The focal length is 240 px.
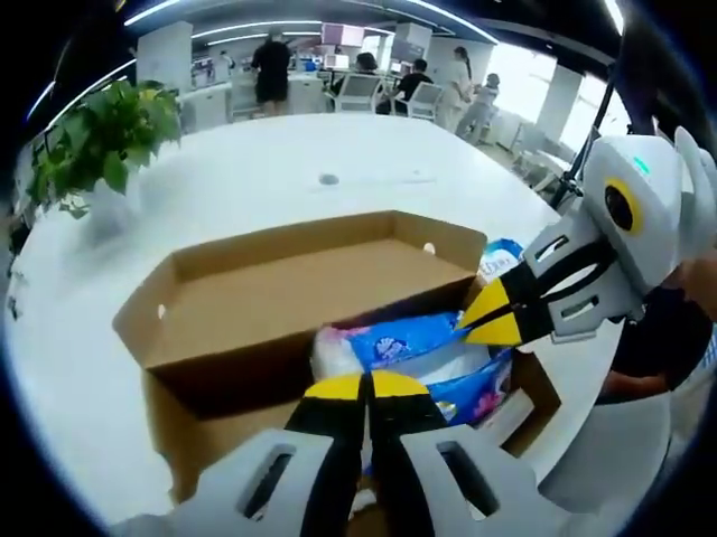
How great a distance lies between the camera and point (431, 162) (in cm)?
59.3

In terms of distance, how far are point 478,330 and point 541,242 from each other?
0.240ft

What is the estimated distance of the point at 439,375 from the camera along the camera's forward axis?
134 mm

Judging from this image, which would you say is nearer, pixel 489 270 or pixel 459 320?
pixel 459 320

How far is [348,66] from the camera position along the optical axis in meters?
2.326

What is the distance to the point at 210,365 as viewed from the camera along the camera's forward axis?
0.413ft

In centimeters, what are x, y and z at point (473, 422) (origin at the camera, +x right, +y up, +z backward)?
(7.8, -11.5, -13.4)

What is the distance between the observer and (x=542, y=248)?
123mm

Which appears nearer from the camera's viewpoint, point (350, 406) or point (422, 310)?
point (350, 406)

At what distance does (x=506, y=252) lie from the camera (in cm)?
32.5

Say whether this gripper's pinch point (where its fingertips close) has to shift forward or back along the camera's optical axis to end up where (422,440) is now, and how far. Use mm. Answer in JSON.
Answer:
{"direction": "back", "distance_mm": 74}

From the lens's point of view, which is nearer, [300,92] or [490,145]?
[300,92]

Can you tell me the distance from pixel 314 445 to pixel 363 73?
8.769ft

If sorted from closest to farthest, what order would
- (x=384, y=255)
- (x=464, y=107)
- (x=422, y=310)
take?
1. (x=422, y=310)
2. (x=384, y=255)
3. (x=464, y=107)

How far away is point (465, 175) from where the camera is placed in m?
0.585

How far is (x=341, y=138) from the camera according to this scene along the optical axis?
0.619 metres

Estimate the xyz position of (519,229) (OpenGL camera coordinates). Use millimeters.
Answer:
(339, 81, -446)

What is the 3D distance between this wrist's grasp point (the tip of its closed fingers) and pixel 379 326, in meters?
0.031

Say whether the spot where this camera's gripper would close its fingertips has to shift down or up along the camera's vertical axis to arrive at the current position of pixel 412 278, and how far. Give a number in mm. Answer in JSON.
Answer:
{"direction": "up", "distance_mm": 40}

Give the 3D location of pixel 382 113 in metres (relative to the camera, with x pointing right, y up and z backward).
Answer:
(0.205, 2.058, -2.708)

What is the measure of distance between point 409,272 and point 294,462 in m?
0.190

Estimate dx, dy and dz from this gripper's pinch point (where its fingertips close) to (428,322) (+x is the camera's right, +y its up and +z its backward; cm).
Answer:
(4.4, 1.2, -3.1)

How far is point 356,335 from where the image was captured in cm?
14.3

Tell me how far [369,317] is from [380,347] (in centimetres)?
3.2

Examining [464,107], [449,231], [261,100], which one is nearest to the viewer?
[449,231]

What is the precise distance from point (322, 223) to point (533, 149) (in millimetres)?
4921

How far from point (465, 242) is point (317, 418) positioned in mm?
210
